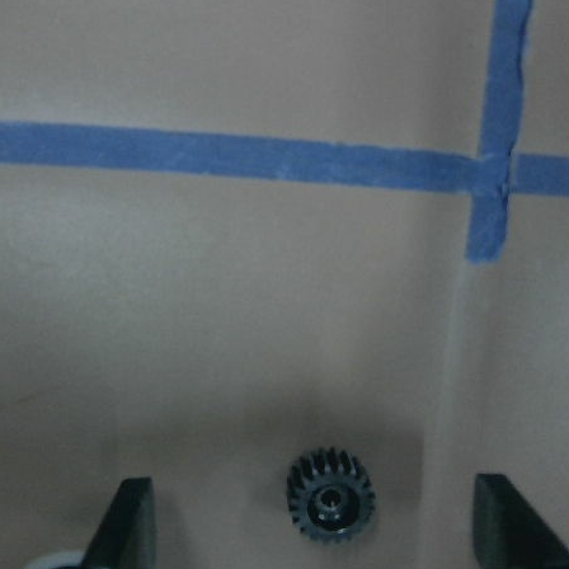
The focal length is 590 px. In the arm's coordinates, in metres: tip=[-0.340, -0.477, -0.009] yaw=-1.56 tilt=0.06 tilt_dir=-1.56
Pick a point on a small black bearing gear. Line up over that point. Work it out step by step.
Small black bearing gear: at (330, 495)
Going straight down, the gripper lands at: (310, 494)
Offset right in the picture ≈ 0.004 m
Offset up in the picture ≈ 0.003 m
Picture right, in the arm's axes = (cos(yaw), sin(yaw)) = (cos(-1.56), sin(-1.56)) = (0.011, -1.000)
Picture up, in the arm's axes = (-sin(yaw), cos(yaw)) = (1.000, 0.011)
Move = offset right × picture right + offset up × picture up = 0.004 × (0.011, -1.000) + 0.003 × (1.000, 0.011) = (0.003, -0.004) m
Goal = tip + move = (-0.340, -0.477) + (0.003, -0.004) = (-0.337, -0.481) m
Length of the move = √(0.003² + (-0.004)²) = 0.005 m
Lined up before moving (within 0.02 m)? 0.005 < 0.02, so yes
